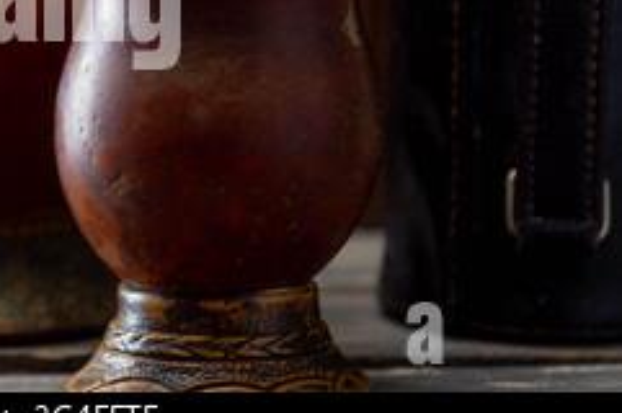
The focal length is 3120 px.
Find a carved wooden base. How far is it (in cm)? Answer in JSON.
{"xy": [220, 347], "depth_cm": 68.3}
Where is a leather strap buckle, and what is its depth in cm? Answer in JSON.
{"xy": [517, 223], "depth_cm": 73.1}
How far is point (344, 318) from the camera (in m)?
0.777
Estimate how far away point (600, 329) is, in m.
0.736
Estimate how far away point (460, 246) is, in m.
0.741
